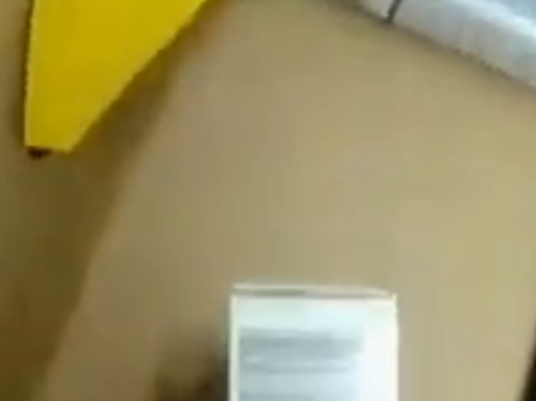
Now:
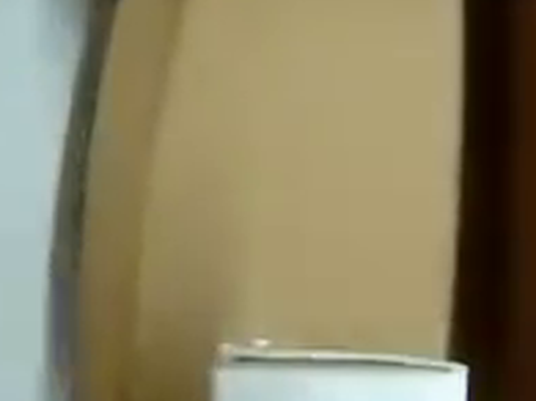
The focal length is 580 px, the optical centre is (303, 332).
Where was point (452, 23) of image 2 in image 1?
out of view
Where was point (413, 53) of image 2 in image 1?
[470, 291]
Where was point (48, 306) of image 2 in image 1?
out of view
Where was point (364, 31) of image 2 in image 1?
[402, 244]
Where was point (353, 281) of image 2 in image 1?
out of view
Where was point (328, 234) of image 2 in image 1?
out of view
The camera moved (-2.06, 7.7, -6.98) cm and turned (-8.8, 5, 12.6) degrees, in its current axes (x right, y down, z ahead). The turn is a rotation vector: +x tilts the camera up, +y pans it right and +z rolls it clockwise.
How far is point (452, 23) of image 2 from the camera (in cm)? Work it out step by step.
In image 1: out of view, so can't triangulate
Depth ≈ 23.1 cm
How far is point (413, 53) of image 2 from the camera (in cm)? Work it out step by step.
In image 1: (470, 291)
Lens distortion: too large to triangulate
Depth ≈ 22.7 cm
